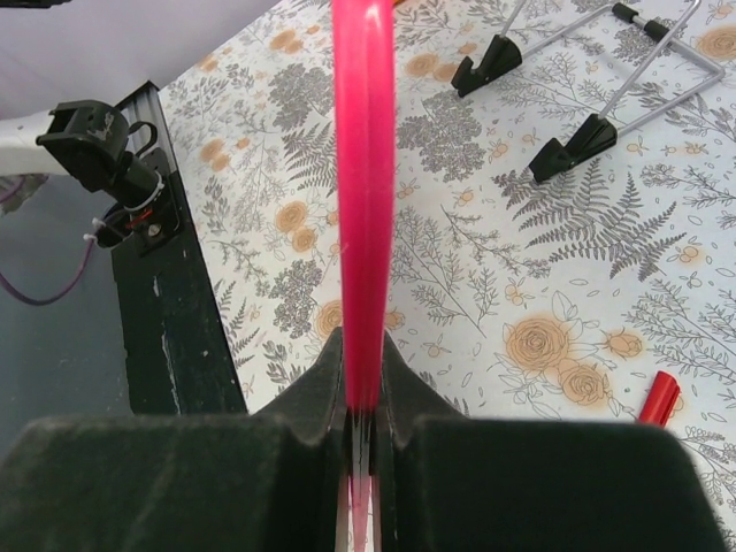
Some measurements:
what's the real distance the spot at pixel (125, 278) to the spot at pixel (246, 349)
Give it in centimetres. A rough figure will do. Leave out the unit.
24

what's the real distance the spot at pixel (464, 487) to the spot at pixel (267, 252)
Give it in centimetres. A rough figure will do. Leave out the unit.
47

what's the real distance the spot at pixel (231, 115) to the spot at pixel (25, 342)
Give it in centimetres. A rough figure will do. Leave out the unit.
41

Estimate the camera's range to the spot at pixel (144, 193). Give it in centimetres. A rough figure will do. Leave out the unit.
59

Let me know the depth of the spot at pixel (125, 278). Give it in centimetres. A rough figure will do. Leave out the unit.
56

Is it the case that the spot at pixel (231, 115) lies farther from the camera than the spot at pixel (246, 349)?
Yes.

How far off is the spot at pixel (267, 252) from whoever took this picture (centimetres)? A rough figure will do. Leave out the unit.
48

